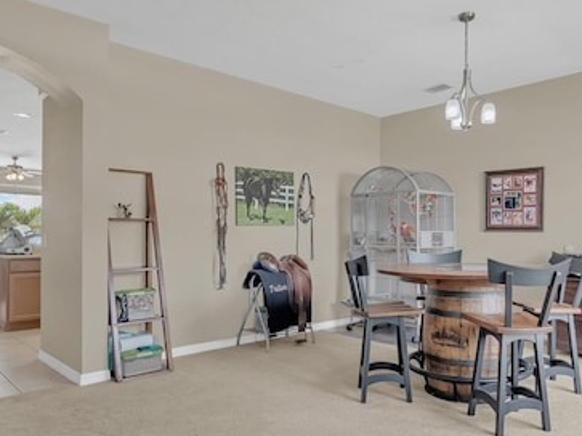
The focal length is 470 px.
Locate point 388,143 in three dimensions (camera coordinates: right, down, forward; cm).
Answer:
(143, -107, 660)

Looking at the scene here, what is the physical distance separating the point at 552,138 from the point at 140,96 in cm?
421

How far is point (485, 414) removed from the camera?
2937 millimetres

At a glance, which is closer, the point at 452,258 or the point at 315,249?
the point at 452,258

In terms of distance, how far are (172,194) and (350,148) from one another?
8.49 feet

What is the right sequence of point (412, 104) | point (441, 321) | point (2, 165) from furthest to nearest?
point (2, 165), point (412, 104), point (441, 321)

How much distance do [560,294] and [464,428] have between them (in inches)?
72.5

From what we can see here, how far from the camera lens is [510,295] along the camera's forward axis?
2618 millimetres

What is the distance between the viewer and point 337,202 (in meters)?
6.14

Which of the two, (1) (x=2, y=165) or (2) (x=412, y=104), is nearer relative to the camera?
(2) (x=412, y=104)

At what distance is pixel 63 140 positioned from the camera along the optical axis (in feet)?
14.3

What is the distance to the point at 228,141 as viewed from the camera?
17.0ft

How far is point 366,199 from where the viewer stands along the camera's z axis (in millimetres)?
6116

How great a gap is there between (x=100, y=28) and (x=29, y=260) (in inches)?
135

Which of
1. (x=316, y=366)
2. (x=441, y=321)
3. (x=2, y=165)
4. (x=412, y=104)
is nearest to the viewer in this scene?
(x=441, y=321)

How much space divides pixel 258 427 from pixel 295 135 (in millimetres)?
3661

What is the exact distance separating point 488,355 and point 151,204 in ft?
10.5

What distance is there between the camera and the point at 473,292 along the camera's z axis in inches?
122

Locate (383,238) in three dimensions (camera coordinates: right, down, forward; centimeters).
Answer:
(119, 25, 580)

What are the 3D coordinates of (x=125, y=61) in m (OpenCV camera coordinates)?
(-1.45, -1.41, 4.53)

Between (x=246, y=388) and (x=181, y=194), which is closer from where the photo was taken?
(x=246, y=388)

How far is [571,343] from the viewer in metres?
3.21

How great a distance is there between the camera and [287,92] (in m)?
5.70
